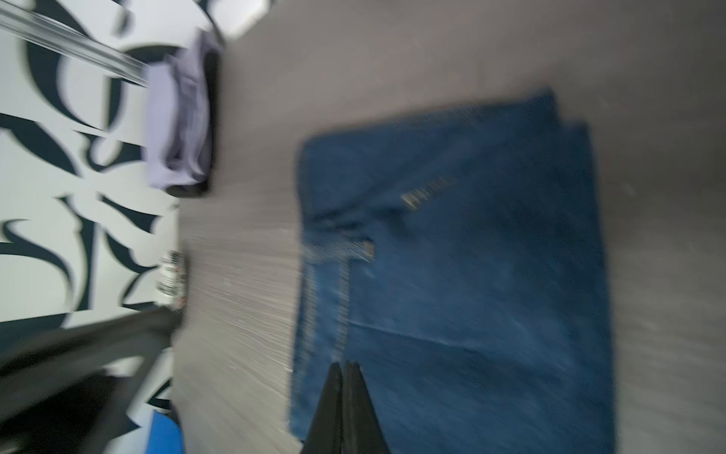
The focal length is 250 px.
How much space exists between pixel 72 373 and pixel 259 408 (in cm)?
27.1

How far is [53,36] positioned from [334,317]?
2.291 ft

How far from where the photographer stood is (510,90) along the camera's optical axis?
0.166m

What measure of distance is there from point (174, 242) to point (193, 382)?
1.008ft

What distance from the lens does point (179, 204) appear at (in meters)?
0.552

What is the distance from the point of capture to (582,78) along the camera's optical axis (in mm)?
143

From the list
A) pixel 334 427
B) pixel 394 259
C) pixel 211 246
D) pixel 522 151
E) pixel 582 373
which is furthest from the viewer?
pixel 211 246

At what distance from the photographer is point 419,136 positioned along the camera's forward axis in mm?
199

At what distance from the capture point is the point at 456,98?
0.187 meters

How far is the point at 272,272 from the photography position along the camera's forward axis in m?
0.327

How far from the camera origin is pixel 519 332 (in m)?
0.133

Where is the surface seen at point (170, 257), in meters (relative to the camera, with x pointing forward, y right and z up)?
(0.490, -0.340, -0.050)

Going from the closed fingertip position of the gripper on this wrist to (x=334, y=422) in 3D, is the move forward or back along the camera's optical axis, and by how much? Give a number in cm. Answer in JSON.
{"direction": "back", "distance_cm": 2.9}

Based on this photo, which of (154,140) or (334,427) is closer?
(334,427)

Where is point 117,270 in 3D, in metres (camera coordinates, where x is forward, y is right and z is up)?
(0.543, -0.491, -0.081)

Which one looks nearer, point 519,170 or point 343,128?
point 519,170

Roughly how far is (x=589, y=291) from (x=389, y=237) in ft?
0.366

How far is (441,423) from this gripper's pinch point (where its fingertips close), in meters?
0.097

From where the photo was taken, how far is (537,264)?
13.2cm

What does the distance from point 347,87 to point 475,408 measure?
265mm

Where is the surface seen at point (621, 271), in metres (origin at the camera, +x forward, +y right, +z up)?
(0.131, 0.141, -0.020)

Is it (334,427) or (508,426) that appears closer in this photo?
(334,427)

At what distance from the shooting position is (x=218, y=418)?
1.343 ft

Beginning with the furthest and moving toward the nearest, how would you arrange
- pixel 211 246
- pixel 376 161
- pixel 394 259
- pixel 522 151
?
1. pixel 211 246
2. pixel 376 161
3. pixel 394 259
4. pixel 522 151

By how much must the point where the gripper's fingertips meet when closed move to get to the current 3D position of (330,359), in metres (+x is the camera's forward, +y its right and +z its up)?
(0.117, -0.013, -0.051)

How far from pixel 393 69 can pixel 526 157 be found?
0.455 ft

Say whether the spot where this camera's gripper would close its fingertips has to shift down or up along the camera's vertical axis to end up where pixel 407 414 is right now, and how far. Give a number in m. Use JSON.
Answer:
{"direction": "down", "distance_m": 0.059}
